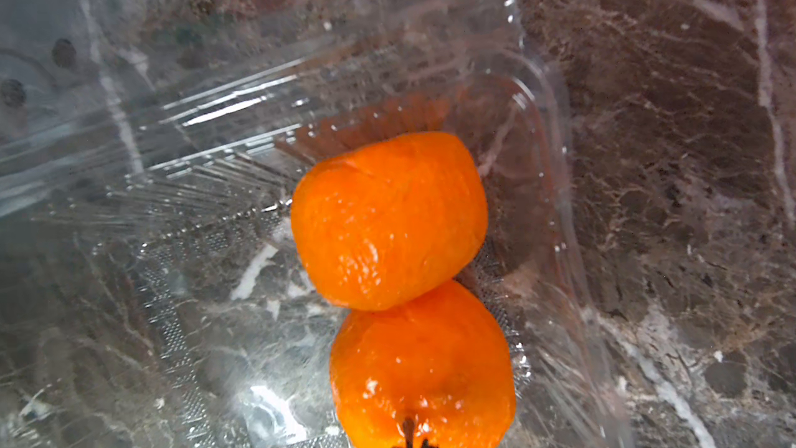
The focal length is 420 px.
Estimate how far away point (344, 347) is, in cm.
11.8
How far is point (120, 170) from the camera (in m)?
0.161
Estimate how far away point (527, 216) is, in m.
0.157
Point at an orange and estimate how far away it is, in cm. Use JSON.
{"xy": [421, 359], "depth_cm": 11.1}
